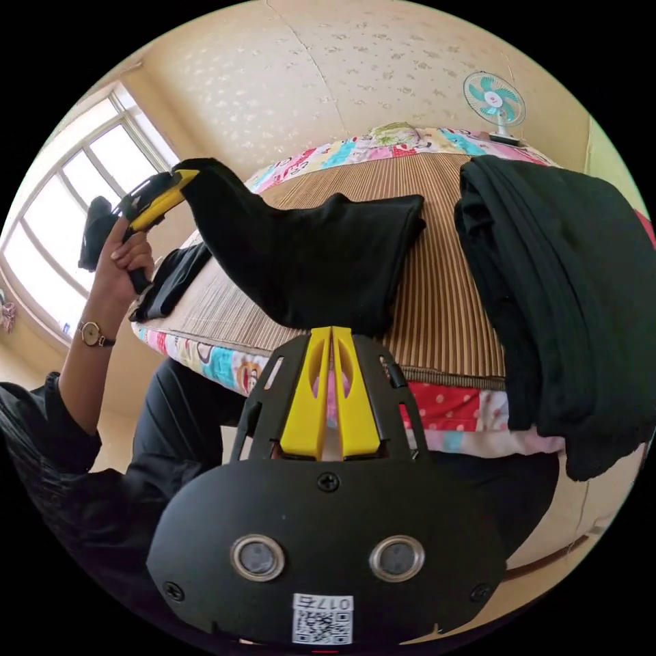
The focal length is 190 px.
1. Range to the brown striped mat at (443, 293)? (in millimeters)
Its depth is about 252 mm.
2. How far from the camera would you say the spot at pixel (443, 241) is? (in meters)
I'd estimate 0.294 m.
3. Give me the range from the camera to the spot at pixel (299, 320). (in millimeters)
309 mm.
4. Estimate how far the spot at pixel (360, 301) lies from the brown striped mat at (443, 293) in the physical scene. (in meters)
~0.130 m
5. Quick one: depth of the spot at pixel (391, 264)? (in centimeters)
Close to 27.8 cm.
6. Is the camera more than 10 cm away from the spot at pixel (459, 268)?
Yep.
